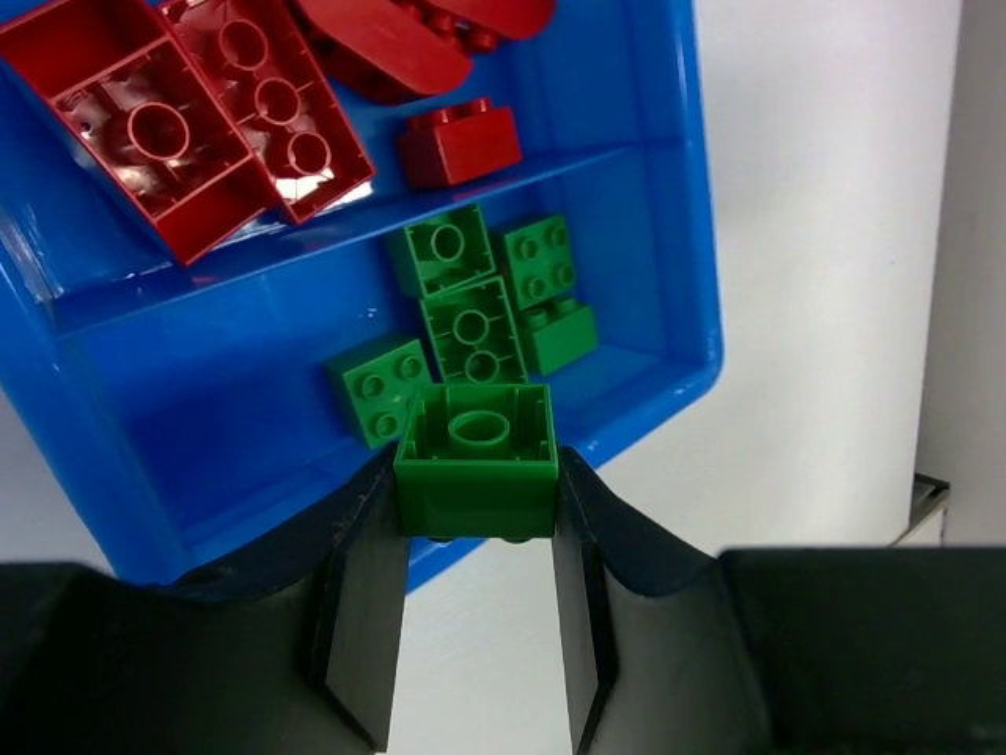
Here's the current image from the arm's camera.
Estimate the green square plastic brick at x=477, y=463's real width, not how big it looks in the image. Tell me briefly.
It measures about 1.3 in.
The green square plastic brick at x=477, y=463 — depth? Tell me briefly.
The green square plastic brick at x=477, y=463 sits about 4.8 in away.
